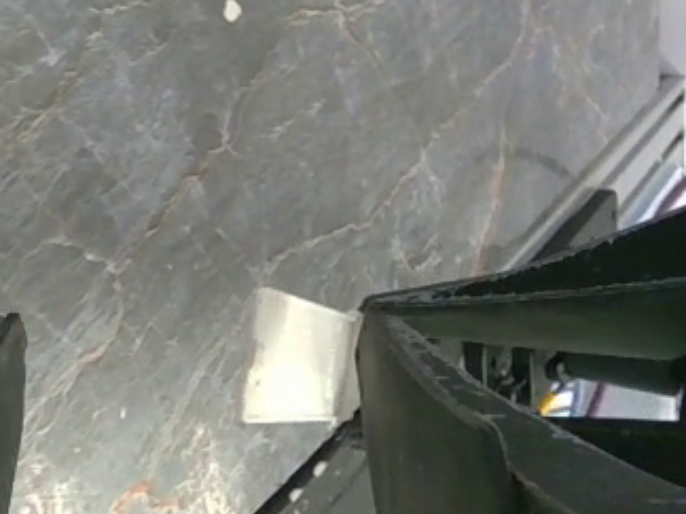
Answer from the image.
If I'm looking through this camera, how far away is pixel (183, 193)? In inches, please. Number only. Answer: 9.2
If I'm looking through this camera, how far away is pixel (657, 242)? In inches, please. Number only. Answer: 6.9
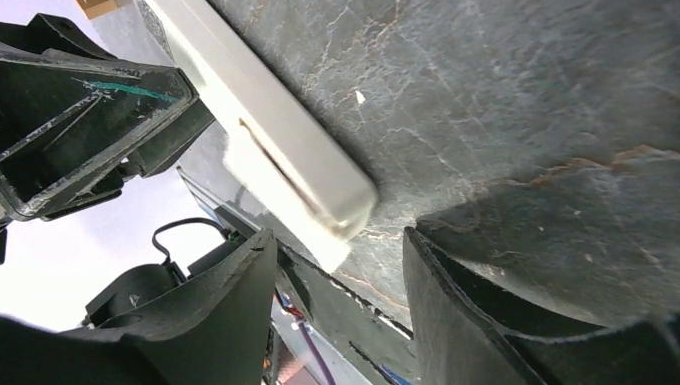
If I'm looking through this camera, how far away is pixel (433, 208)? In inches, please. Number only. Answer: 5.1
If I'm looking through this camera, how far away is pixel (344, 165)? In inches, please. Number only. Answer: 5.7
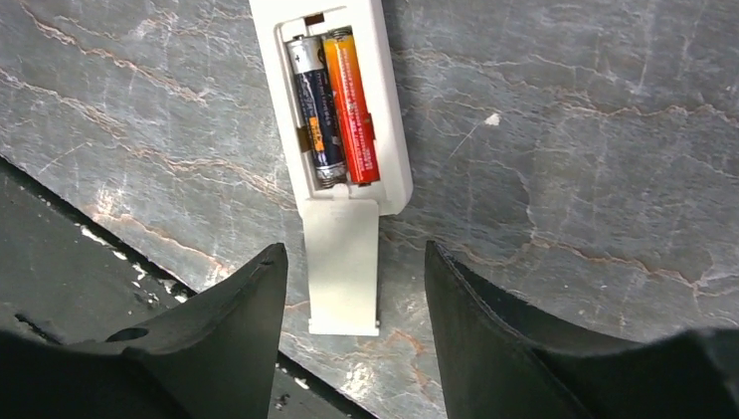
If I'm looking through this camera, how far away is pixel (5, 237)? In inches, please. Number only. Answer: 7.6
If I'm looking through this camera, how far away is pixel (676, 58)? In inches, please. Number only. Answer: 4.8
